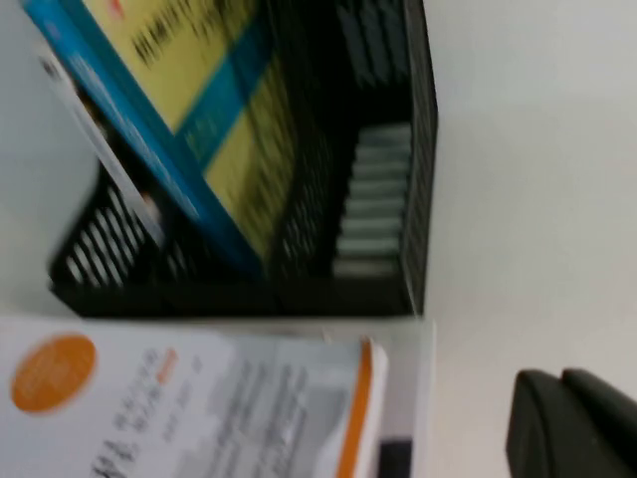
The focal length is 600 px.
- which one is more distant point (189, 282) or point (310, 375)
Return JSON.
- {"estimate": "point (189, 282)"}
- Is the gap between the camera and the stand @ (419, 150) smaller than 20 cm? Return JSON.
- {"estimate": false}
- What's the length of the vector from the stand @ (419, 150) to point (94, 265), in centimetres? Return JSON.
- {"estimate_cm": 26.1}
- What's the distance from my viewpoint to point (66, 129), in centimetres? Return JSON.
- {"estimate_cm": 66.8}
- How far apart are point (189, 282) and point (33, 68) in real space, point to point, in centimetres? Return JSON.
- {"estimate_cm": 34.7}
